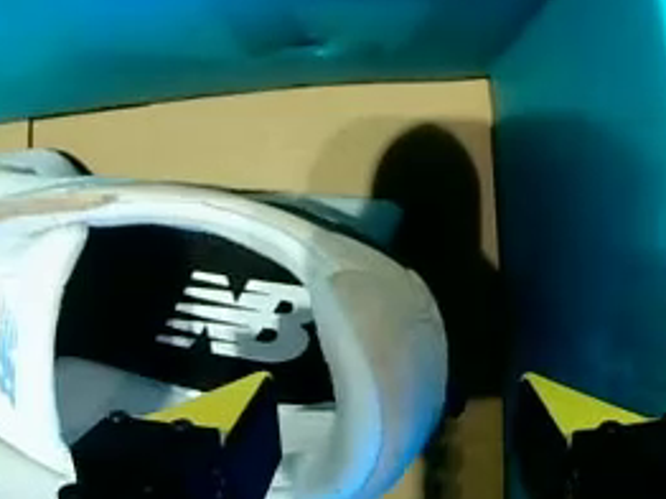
<question>Estimate the camera's range to point (235, 154).
[1] 473 mm
[2] 99 mm
[3] 1032 mm
[4] 217 mm</question>
<answer>[4]</answer>
<question>What depth would a depth sensor at the camera report for point (591, 258)?
[1] 125 mm
[2] 275 mm</question>
<answer>[1]</answer>
<question>need distance point (591, 240) to point (237, 271)
[1] 23 mm
[2] 106 mm
[3] 49 mm</question>
<answer>[2]</answer>
<question>What's the 3D distance point (235, 154) to point (199, 347)?
[1] 82 mm
[2] 48 mm</question>
<answer>[1]</answer>
<question>Now find how far point (499, 268) is from point (565, 393).
[1] 251 mm
[2] 121 mm</question>
<answer>[2]</answer>
<question>Depth check: which is nearer the camera, point (499, 268) or point (199, 347)?
[1] point (199, 347)
[2] point (499, 268)</question>
<answer>[1]</answer>
<question>Let me know the depth of point (237, 271).
[1] 98 mm
[2] 169 mm</question>
<answer>[2]</answer>
